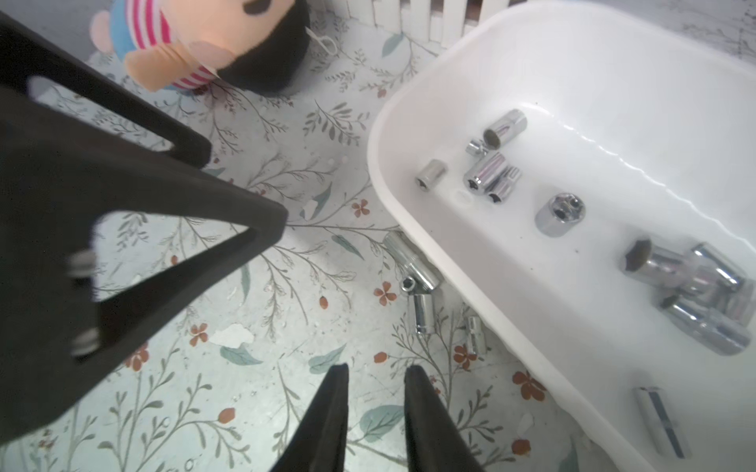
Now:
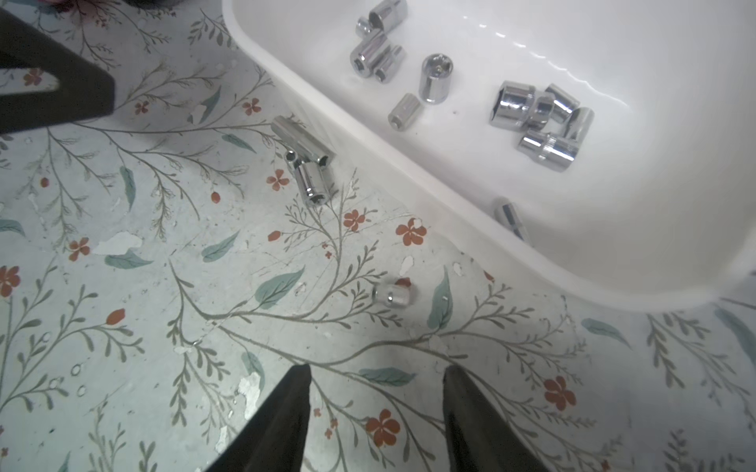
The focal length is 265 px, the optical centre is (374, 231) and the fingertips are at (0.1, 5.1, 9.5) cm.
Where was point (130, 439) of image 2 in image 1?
out of view
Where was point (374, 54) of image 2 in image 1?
[490, 177]
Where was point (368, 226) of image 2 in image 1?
[481, 366]
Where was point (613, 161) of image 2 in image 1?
out of view
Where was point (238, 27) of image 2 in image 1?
[378, 172]
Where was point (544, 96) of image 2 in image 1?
[705, 265]
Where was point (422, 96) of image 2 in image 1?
[538, 224]
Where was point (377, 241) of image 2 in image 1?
[491, 386]
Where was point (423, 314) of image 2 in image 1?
out of view
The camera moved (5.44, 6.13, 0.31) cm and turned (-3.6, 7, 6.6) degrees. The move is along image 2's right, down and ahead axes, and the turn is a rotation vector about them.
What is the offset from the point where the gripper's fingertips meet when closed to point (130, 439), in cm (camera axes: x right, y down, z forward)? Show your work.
Same point in image 1: out of view, so can't triangulate
Depth ≈ 13.8 cm
Right of the camera ≈ -12.7 cm
Down from the camera ≈ 10.2 cm
From the fingertips = (right, down, depth) − fingertips = (-12.7, 10.2, 13.8) − (0.1, 5.1, 9.5) = (-12.8, 5.1, 4.3) cm
Between the fingers? no
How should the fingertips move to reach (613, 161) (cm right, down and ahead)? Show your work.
Same point in image 1: out of view, so can't triangulate
Depth ≈ 16.1 cm
Right of the camera ≈ 14.6 cm
Down from the camera ≈ -4.0 cm
From the fingertips = (right, down, depth) − fingertips = (14.6, -4.0, 16.1) − (0.1, 5.1, 9.5) = (14.5, -9.1, 6.6) cm
Between the fingers? no
